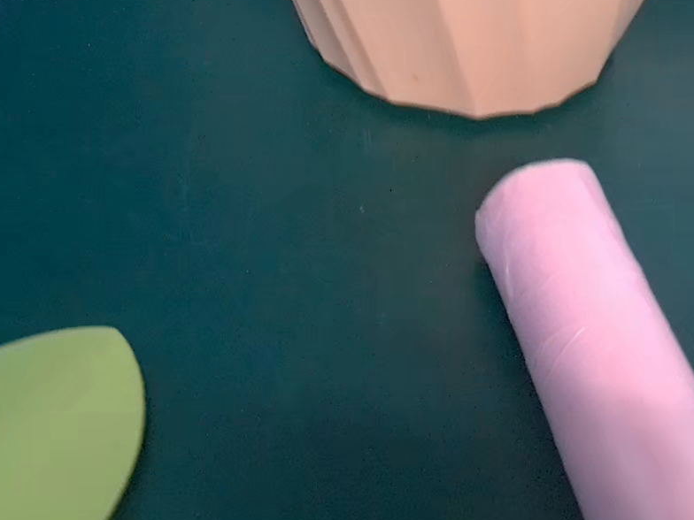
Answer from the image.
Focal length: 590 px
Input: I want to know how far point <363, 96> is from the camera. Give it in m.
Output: Its depth is about 0.252 m.
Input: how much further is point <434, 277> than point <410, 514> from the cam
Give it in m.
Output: by 0.035 m
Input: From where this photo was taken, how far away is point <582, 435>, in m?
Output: It's 0.148 m away.
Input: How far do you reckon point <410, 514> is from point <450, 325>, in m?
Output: 0.054 m or so.
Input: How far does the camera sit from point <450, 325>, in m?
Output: The camera is 0.197 m from point <450, 325>.
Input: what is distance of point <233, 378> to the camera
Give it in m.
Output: It's about 0.199 m away.
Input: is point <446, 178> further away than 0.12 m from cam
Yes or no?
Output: yes
